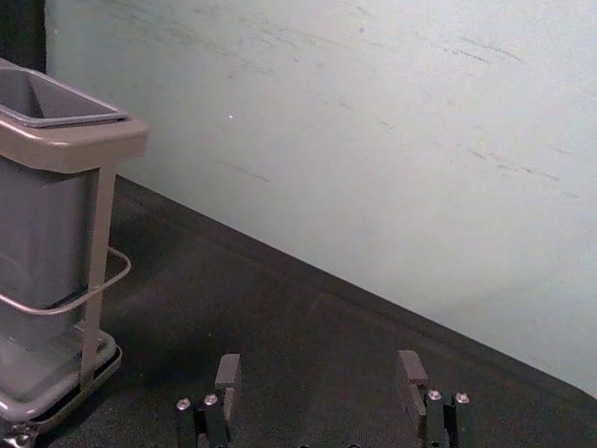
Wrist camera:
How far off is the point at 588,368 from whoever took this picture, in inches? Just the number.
26.5

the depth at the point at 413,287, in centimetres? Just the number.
72.0

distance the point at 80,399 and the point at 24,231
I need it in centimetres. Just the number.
11.5

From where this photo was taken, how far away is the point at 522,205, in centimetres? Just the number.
61.2

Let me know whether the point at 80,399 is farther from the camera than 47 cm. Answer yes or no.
no

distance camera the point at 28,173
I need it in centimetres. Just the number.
14.6

